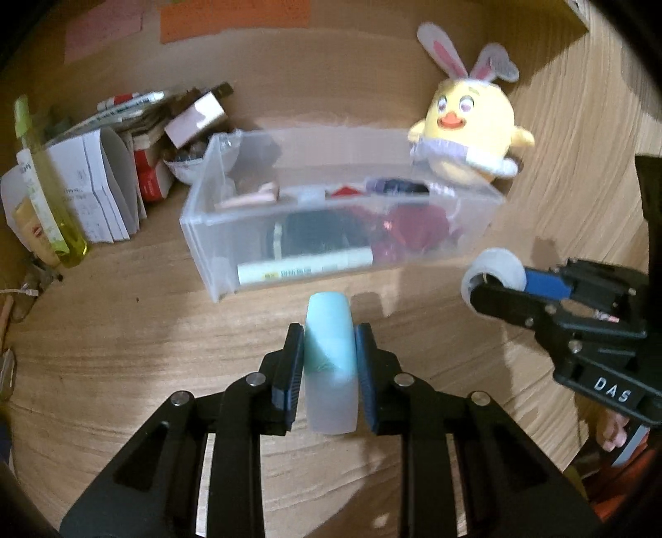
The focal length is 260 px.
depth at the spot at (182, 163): 24 centimetres
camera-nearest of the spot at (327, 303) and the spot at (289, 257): The spot at (327, 303)
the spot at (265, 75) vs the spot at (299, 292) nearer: The spot at (299, 292)
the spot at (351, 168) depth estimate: 30 centimetres
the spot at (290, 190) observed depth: 29 centimetres
